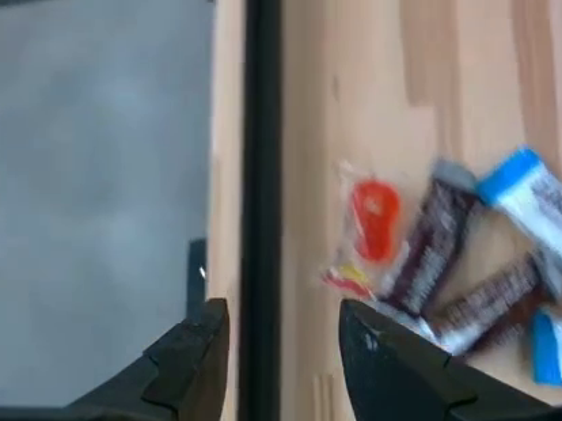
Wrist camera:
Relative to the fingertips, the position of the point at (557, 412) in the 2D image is lower.
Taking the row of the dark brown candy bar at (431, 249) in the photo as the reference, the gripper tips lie below it.
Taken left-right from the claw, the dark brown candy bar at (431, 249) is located 79mm to the right.
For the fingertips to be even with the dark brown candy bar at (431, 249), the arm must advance 106mm.
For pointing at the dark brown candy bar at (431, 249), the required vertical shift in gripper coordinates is down.
